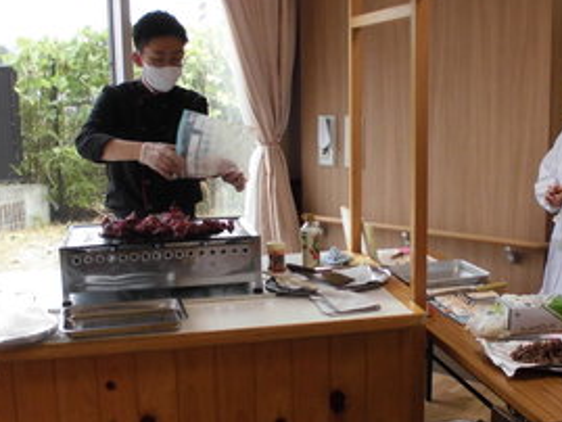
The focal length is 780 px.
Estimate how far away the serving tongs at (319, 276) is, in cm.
297.3
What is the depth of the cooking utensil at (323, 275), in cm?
297.3
